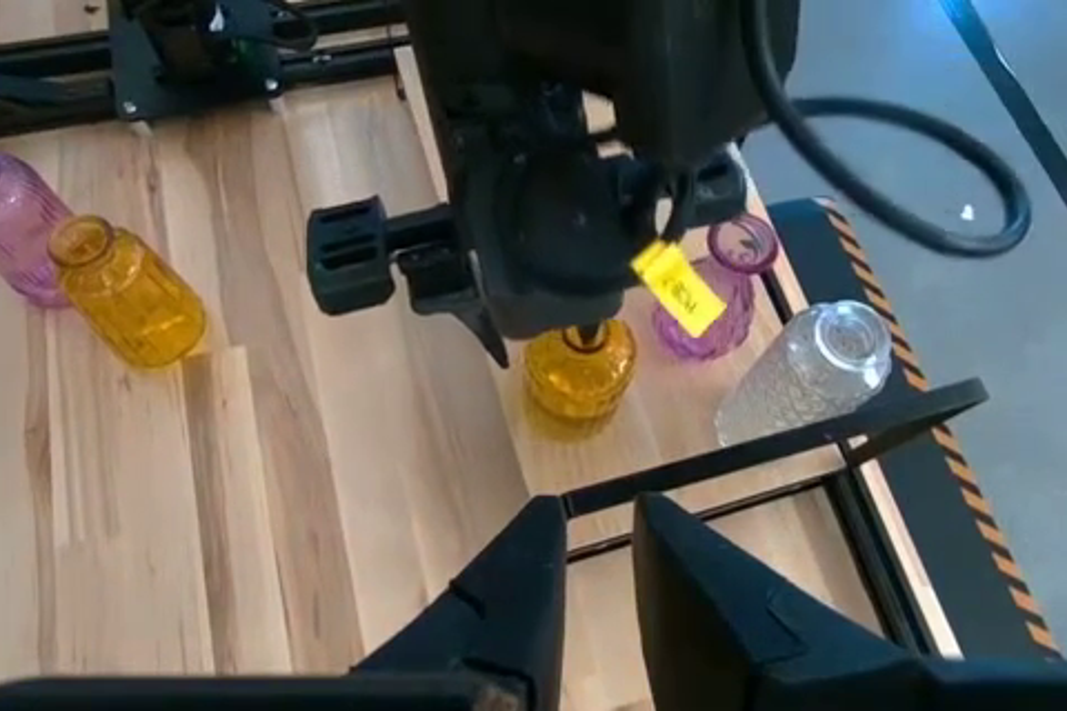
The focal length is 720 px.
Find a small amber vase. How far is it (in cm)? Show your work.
Location: (134, 301)
Opposite edges: (60, 226), (185, 352)
Size in pixels = √((185 − 60)² + (352 − 226)²) = 177 px
Actual size ≈ 10.9 cm
Distance from the camera = focal length × actual size / size in pixels = 720 × 10.9 / 177 = 44.3 cm
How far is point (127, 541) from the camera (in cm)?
45.1
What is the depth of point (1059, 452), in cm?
144.0
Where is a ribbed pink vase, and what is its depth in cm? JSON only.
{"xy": [1, 209], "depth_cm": 42.8}
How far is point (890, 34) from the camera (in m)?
1.852
